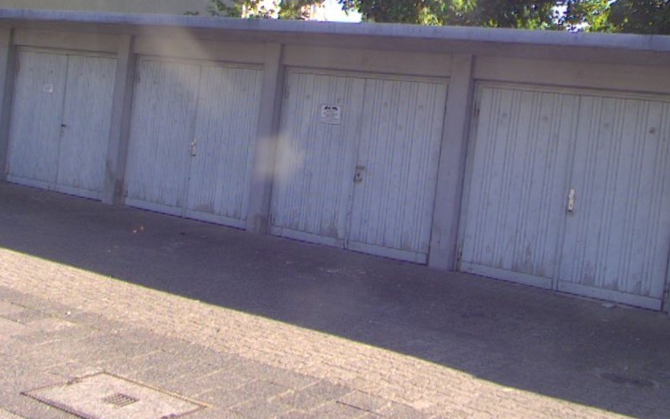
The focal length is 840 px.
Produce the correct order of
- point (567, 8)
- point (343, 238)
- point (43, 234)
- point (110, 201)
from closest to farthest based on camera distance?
point (43, 234) < point (343, 238) < point (110, 201) < point (567, 8)

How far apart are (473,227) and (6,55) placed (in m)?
8.88

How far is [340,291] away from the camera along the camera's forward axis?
8.61 metres

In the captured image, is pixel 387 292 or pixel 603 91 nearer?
pixel 387 292

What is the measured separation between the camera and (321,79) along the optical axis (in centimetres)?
1131

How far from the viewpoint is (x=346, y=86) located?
36.3ft

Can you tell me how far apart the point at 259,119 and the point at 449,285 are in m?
3.81

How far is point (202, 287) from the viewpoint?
7.87 meters

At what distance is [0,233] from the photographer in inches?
377

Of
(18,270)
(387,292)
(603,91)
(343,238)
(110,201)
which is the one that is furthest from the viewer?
(110,201)

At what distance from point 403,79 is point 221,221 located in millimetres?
3423

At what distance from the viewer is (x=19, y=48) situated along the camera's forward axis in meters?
14.6

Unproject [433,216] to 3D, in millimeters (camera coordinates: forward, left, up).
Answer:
(10436, -1233, -83)

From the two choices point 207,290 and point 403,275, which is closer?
point 207,290

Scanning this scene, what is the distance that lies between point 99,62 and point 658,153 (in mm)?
8759

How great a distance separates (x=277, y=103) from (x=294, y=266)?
2.80 metres

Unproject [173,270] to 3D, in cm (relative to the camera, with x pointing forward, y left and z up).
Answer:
(863, 161, -59)

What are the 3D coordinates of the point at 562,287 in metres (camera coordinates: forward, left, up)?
(9.54, -2.60, -0.85)

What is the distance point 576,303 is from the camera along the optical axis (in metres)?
9.05

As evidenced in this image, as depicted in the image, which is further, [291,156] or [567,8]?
[567,8]

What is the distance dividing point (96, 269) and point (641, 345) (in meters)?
5.05

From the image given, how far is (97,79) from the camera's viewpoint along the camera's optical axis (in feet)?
44.6

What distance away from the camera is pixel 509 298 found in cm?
891
